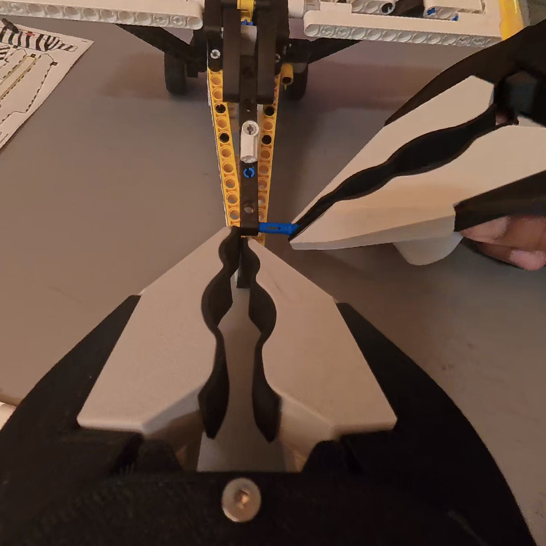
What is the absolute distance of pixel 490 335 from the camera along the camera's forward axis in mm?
196

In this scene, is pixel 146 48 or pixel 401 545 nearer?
pixel 401 545

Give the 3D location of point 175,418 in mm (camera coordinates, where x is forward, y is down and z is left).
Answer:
(64, 29, 19)

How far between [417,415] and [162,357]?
0.056 metres

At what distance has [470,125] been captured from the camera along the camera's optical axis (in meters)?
0.139

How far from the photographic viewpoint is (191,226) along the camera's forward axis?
20.0cm

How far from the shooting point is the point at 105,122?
0.230 metres

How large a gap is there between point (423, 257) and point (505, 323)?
75mm

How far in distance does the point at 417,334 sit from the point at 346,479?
0.494ft

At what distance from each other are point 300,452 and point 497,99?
0.163m

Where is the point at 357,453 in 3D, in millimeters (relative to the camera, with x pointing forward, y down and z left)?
(62, 32, -15)

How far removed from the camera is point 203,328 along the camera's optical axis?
3.33 inches

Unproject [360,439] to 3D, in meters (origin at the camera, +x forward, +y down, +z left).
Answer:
(0.064, 0.031, -0.016)

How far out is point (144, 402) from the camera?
0.067 meters

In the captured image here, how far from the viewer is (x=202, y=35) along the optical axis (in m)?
0.201

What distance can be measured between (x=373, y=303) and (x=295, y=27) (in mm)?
278

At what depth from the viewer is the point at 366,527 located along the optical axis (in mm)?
49

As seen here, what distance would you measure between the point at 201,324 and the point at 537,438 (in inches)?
7.17

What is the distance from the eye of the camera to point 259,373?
0.081 metres
